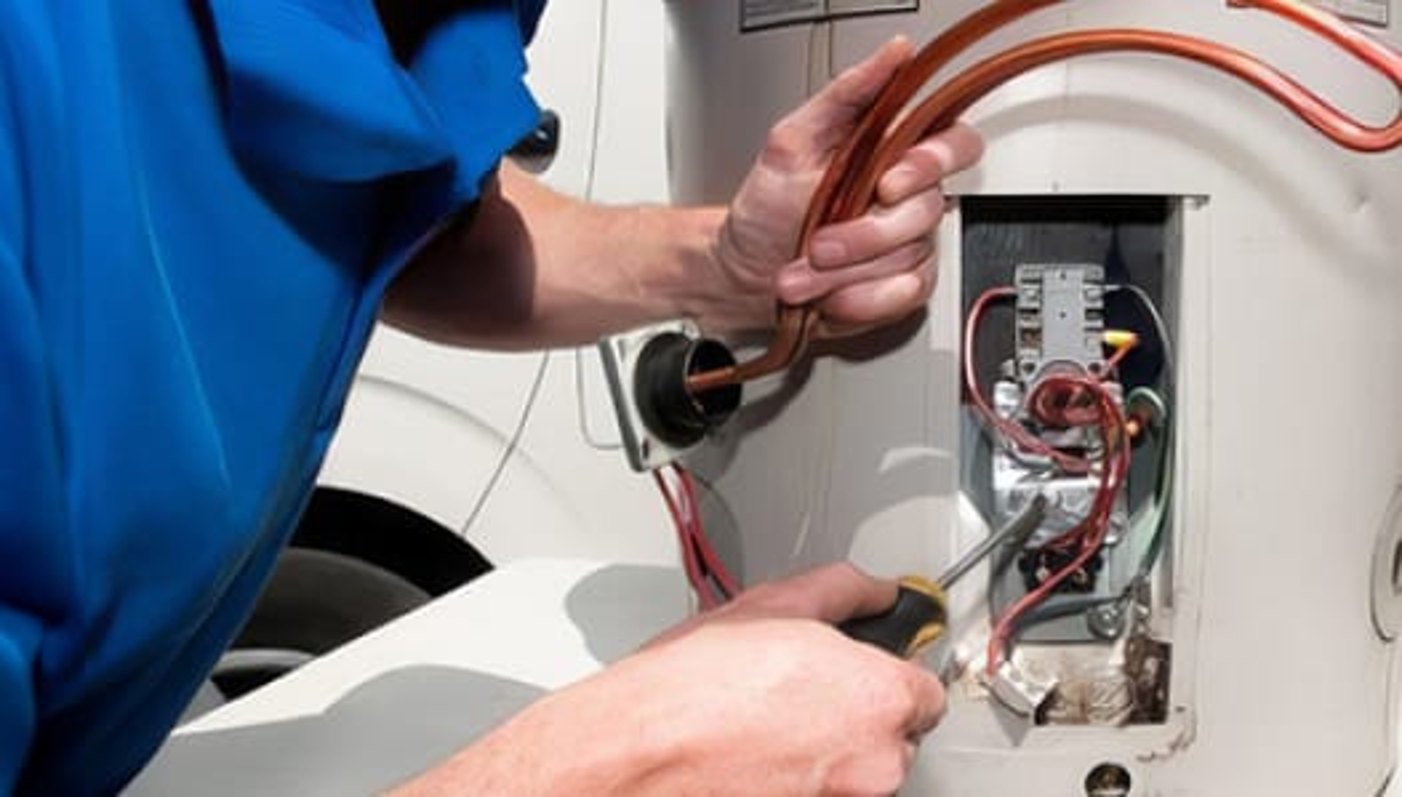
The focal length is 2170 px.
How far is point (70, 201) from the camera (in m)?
0.76
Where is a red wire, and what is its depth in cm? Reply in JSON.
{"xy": [1091, 521], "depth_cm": 99.6}
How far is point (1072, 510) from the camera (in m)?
1.00
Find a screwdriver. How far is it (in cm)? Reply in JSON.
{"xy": [931, 595], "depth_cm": 97.5}
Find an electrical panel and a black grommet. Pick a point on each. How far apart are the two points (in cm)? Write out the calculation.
Electrical panel: pixel (1075, 449), depth ≈ 99.8 cm
Black grommet: pixel (675, 393), depth ≈ 104.3 cm
Difference in the image plane ≈ 18.6 cm
Depth difference = 104.3 - 99.8 = 4.5 cm
Straight-line distance = √(difference in the image plane² + depth difference²) = √(18.6² + 4.5²) = 19.1 cm
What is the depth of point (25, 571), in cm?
78.8
